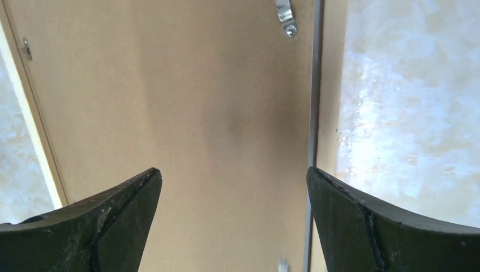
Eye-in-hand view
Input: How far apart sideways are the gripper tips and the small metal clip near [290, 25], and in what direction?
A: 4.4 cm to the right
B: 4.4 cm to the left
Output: A
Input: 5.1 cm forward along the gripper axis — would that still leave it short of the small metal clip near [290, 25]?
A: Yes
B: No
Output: A
